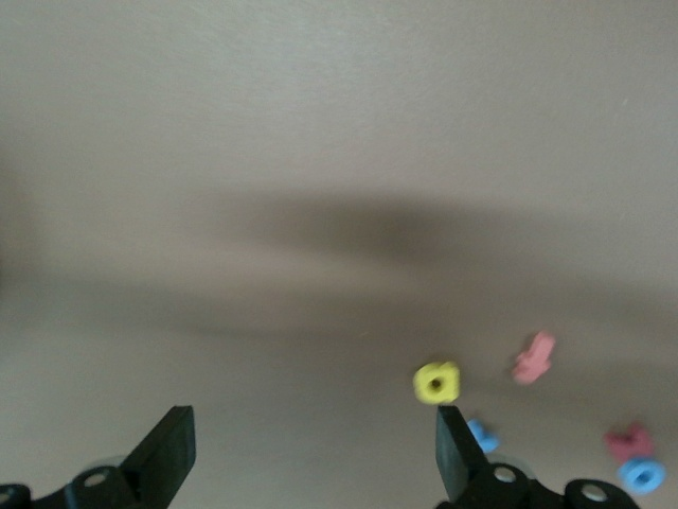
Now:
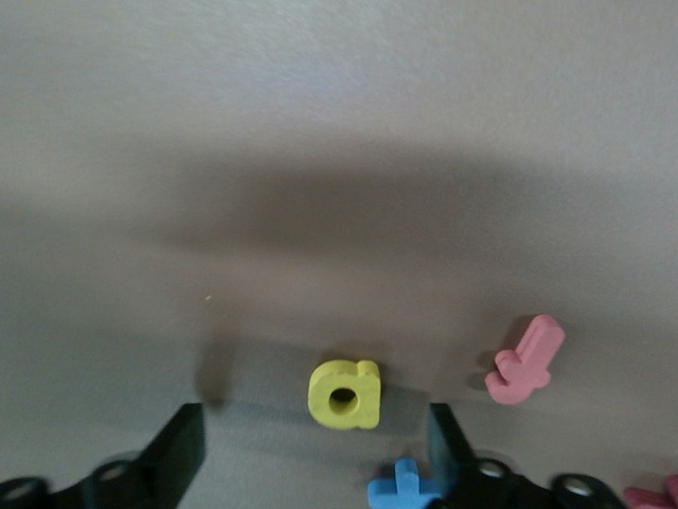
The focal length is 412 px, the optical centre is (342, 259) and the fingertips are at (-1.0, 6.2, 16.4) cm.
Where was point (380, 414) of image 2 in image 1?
[460, 390]
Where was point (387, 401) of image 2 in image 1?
[463, 383]
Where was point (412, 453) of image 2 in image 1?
[479, 415]
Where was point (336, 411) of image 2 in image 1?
[432, 392]
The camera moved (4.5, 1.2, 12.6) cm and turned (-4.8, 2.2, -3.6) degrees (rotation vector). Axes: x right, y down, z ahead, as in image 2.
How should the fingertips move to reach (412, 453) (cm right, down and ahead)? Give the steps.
Same point in image 1: (479, 415)
Lens distortion: small
Corrected for the turn = (479, 415) rotated by (4.8, -2.2, 3.6) degrees = (450, 383)
Parallax in y = 383 − 453 = -70 px
Pixels from centre = 383 − 259 = 124 px
Depth = (focal length × move down − pixels from centre × move ahead) ÷ parallax = (412 × 1.2 − 124 × 12.6) ÷ (-70) = (494.4 − 1562.4) ÷ (-70) = -1068 ÷ (-70) = 15.3 cm
Right of the camera = (x − centre x) × depth ÷ focal length = (412 − 342) × 15.3 ÷ 412 = 2.6 cm
Down from the camera = (y − centre y) × depth ÷ focal length = (453 − 259) × 15.3 ÷ 412 = 7.2 cm
Offset = (right, down, depth) − fingertips = (2.6, 7.2, 15.3) − (-1.0, 6.2, 16.4) = (3.6, 1.0, -1.1) cm
Would closing now pinch that exact spot? maybe
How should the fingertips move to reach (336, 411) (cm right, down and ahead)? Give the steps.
Same point in image 1: (432, 392)
Lens distortion: small
Corrected for the turn = (432, 392) rotated by (4.8, -2.2, 3.6) degrees = (406, 359)
Parallax in x = 406 − 336 = 70 px
Pixels from centre = 406 − 342 = 64 px
Depth = (focal length × move right − pixels from centre × move ahead) ÷ parallax = (412 × 4.5 − 64 × 12.6) ÷ 70 = (1854 − 806.4) ÷ 70 = 1047.6 ÷ 70 = 15.0 cm
Right of the camera = (x − centre x) × depth ÷ focal length = (336 − 342) × 15.0 ÷ 412 = -0.2 cm
Down from the camera = (y − centre y) × depth ÷ focal length = (411 − 259) × 15.0 ÷ 412 = 5.5 cm
Offset = (right, down, depth) − fingertips = (-0.2, 5.5, 15.0) − (-1.0, 6.2, 16.4) = (0.8, -0.7, -1.4) cm
Would closing now pinch that exact spot? yes
